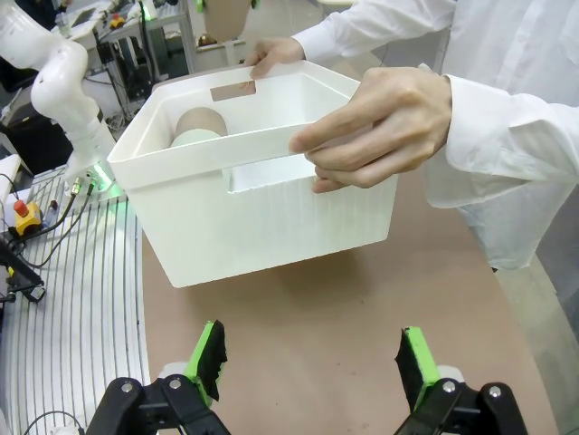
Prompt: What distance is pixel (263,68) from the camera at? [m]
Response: Around 0.511m.

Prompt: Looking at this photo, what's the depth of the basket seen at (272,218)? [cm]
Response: I'd estimate 32.4cm.

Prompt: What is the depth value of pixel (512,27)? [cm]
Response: That's 33.7cm.

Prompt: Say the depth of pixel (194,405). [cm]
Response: The camera is 8.4cm from pixel (194,405).

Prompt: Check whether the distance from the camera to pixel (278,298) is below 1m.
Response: Yes.

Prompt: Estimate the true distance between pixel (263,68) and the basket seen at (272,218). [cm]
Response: They're about 32.2cm apart.

